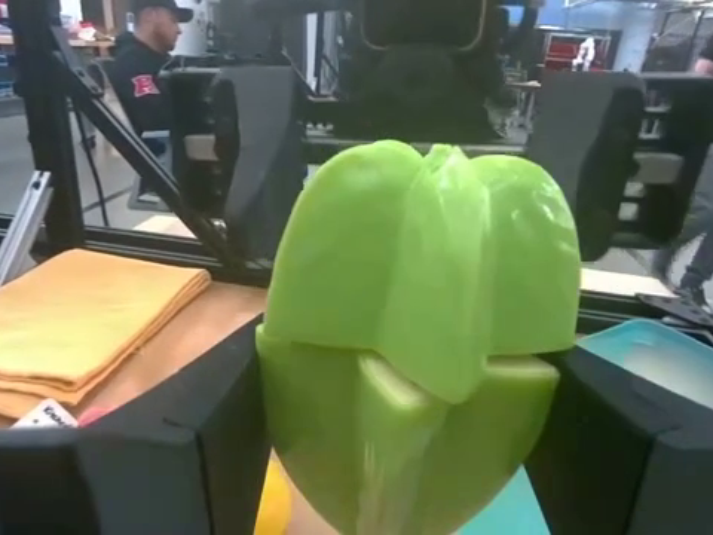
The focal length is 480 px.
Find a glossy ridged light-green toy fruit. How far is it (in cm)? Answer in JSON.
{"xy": [425, 284], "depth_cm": 7.4}
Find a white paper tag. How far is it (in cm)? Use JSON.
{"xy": [49, 415], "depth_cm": 33.6}
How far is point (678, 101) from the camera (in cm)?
15.3
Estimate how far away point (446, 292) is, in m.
0.072
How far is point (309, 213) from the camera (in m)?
0.079
